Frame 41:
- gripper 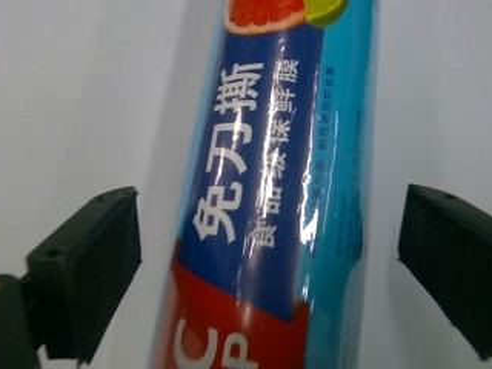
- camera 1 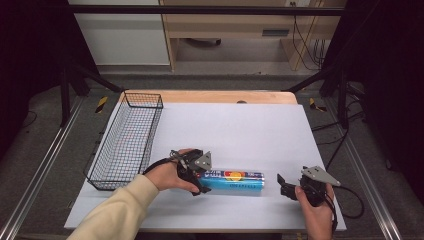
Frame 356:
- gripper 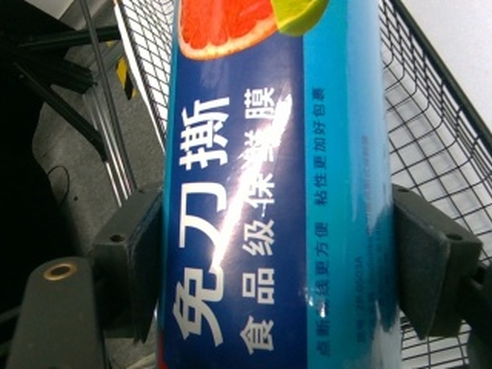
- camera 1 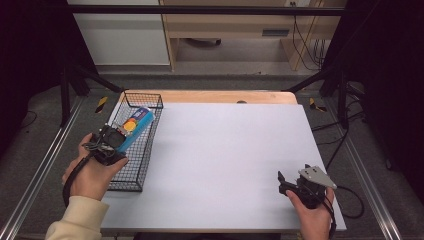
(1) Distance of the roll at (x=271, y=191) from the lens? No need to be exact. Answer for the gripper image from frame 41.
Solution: Around 83 mm.
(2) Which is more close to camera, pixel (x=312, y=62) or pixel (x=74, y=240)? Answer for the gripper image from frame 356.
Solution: Pixel (x=312, y=62) is nearer.
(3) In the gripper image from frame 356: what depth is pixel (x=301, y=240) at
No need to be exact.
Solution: Close to 65 mm.
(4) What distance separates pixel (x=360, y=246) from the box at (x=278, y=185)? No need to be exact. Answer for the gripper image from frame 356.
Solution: I'd say 21 mm.
